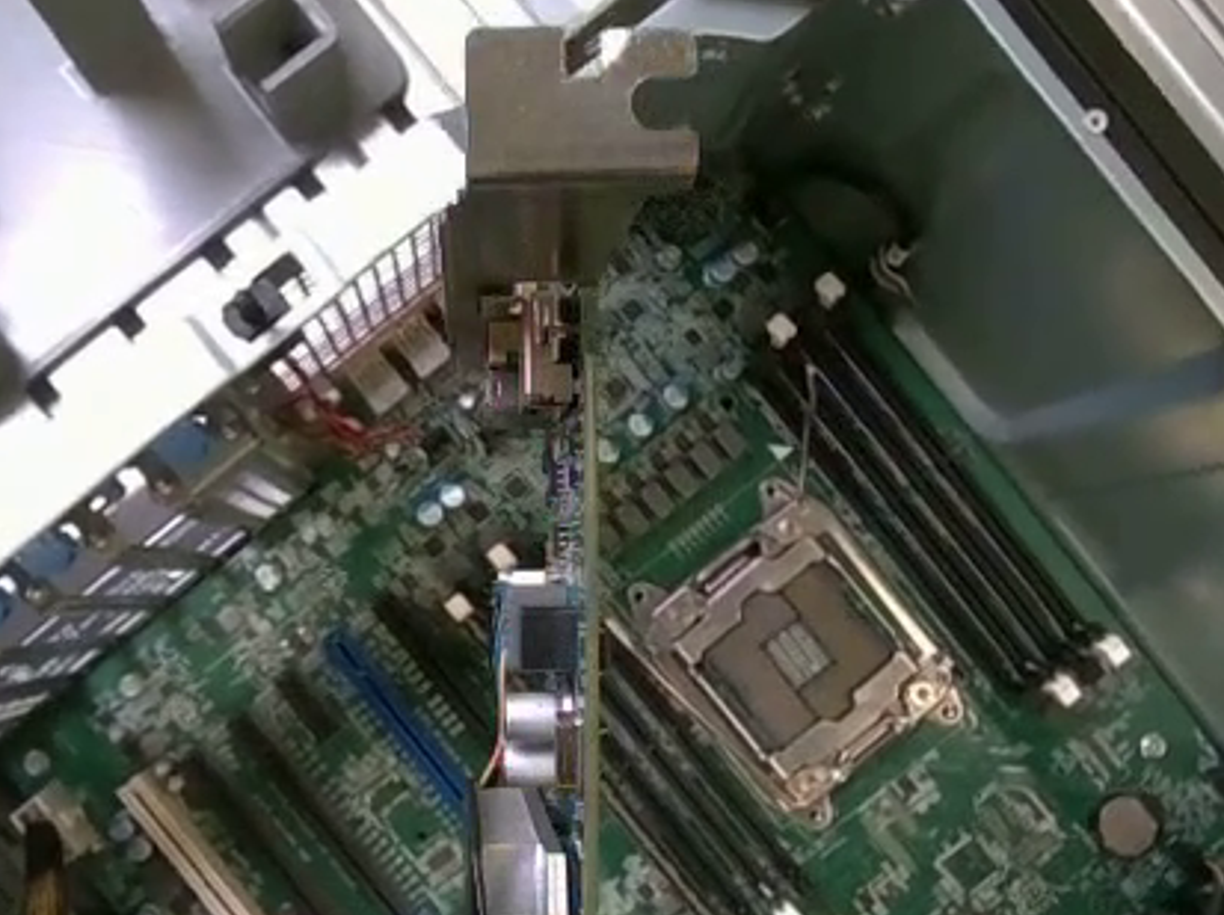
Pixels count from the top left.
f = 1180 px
Query: Give me the width of the processor socket at 786,647, please.
a) 118 millimeters b) 75 millimeters c) 185 millimeters
Result: b)
Query: depth of the motherboard at 905,780
a) 832 millimeters b) 180 millimeters c) 1790 millimeters d) 387 millimeters
Result: d)
